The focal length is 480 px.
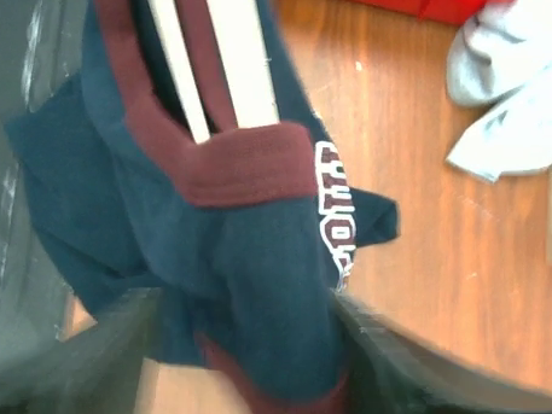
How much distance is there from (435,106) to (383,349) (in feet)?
1.256

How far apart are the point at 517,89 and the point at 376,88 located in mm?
112

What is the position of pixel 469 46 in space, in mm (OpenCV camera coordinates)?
(160, -133, 415)

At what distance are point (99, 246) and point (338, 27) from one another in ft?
0.941

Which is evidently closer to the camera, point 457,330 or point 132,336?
point 132,336

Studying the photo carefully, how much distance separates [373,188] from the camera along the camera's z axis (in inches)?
16.50

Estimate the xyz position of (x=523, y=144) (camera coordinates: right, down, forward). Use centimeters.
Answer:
(20.4, -5.1, 40.9)

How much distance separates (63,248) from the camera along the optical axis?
367 millimetres

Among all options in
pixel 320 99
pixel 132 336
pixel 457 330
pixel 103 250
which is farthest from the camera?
pixel 320 99

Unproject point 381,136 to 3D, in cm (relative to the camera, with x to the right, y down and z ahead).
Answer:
(9.1, -6.1, 42.9)

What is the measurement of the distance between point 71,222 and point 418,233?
28.5 cm

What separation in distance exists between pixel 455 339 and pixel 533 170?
0.160 meters

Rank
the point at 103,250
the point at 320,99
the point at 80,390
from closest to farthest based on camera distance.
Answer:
1. the point at 80,390
2. the point at 103,250
3. the point at 320,99

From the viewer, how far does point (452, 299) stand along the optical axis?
40.5 cm

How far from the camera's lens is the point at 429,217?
16.43 inches

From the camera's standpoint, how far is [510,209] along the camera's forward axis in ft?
1.390

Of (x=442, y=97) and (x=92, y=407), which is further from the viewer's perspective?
(x=442, y=97)

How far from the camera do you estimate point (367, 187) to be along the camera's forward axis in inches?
16.49

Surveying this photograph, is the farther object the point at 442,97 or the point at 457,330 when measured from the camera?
the point at 442,97

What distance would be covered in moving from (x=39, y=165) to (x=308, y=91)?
0.770 ft

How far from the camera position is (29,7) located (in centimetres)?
42.5

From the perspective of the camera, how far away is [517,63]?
1.276ft

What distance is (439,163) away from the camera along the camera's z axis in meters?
0.427
